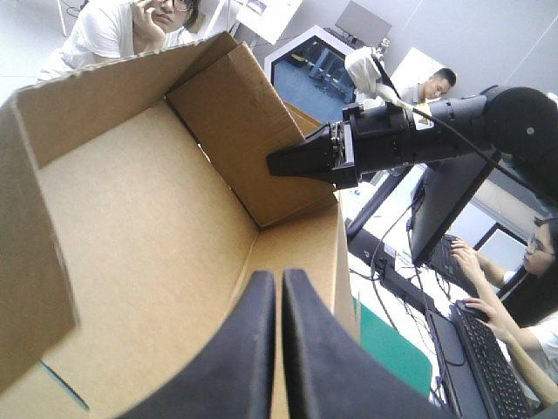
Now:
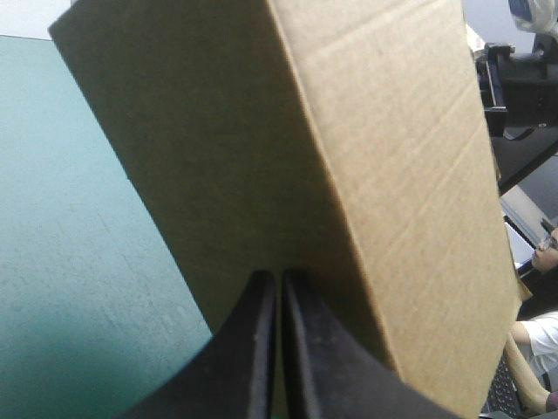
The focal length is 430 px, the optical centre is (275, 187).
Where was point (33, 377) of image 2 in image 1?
out of view
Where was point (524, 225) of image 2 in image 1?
[514, 226]
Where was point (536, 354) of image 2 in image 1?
[551, 358]
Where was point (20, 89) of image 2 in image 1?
out of view
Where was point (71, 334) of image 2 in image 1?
out of view
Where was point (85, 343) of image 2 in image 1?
out of view
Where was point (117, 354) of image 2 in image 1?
out of view
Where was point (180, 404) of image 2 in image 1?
on the gripper
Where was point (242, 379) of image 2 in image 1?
on the gripper
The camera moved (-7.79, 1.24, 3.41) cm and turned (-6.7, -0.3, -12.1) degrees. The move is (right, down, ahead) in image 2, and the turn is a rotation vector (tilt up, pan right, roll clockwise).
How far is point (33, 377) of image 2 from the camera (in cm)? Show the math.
In image 1: out of view, so can't triangulate
Depth ≈ 33.9 cm
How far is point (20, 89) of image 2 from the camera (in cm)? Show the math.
In image 1: out of view, so can't triangulate
Depth ≈ 54.2 cm
